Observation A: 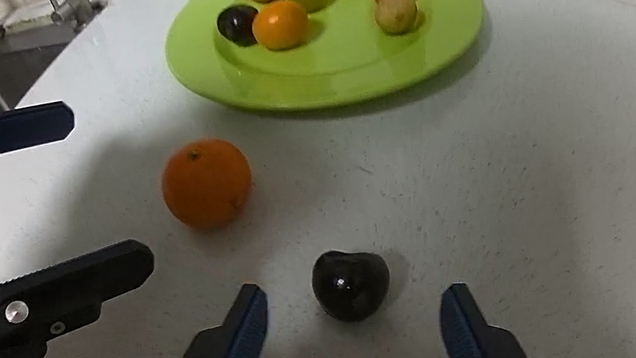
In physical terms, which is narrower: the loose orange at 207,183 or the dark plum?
the dark plum
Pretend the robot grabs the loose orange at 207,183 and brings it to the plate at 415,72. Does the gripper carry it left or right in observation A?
right
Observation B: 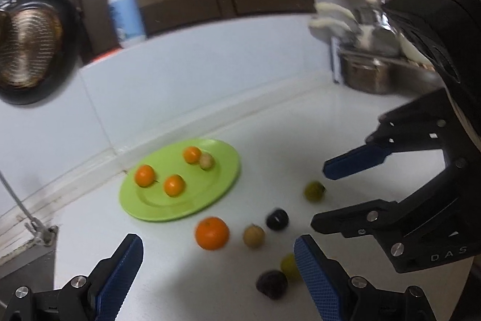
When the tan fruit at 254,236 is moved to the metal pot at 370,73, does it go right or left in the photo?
right
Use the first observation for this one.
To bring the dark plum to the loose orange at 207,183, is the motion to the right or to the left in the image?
left
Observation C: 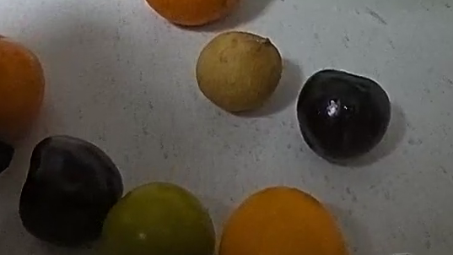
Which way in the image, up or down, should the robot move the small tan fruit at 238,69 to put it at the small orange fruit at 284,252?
down
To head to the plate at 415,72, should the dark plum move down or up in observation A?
up
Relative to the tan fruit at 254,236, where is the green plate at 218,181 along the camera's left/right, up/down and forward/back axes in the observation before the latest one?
0.040 m left, 0.057 m up, 0.105 m forward
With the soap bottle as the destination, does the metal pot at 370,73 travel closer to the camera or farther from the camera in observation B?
closer
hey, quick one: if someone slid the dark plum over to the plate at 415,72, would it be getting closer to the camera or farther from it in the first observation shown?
farther
